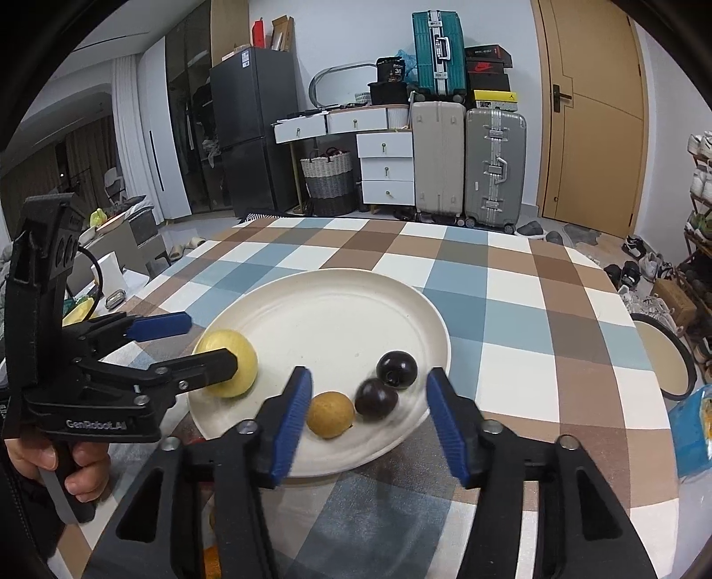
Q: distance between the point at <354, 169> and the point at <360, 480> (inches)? approximately 89.1in
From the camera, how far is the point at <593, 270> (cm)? approximately 30.8cm
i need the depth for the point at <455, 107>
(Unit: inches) approximately 53.6in
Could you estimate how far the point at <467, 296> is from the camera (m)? approximately 0.280m
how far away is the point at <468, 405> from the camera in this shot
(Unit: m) approximately 0.088m
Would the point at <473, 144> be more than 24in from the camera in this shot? yes
